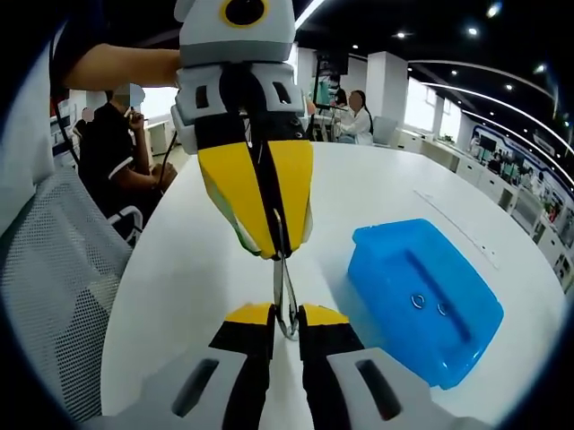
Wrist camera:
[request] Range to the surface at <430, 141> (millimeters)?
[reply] The surface at <430, 141> sits about 2183mm away.
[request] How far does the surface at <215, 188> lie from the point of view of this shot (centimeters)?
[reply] The surface at <215, 188> sits about 6.7cm away.
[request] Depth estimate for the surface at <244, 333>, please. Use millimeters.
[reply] 71mm.
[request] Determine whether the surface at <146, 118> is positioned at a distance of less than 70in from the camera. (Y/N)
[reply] N
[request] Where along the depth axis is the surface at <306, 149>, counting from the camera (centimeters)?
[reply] Its depth is about 8.0cm.
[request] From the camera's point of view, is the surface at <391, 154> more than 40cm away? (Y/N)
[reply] Y
